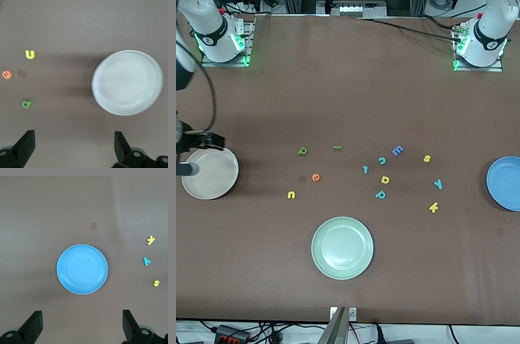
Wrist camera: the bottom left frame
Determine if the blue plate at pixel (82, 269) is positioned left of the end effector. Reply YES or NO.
YES
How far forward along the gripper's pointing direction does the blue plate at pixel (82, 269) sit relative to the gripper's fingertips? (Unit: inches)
Still 15.1 in.
